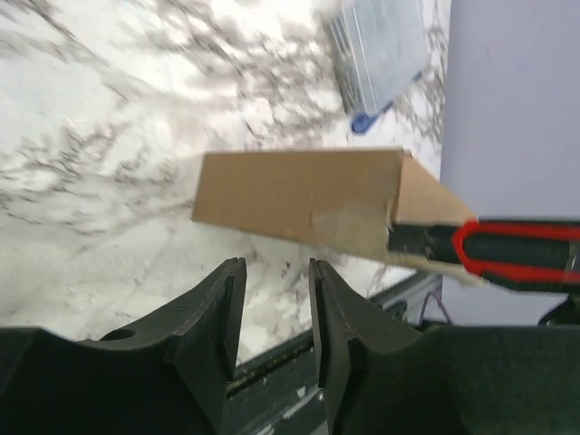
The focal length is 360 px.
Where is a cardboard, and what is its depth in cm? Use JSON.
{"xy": [337, 199], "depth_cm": 22.2}
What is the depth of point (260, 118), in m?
0.359
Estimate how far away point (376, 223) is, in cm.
20.5
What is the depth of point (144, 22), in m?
0.260
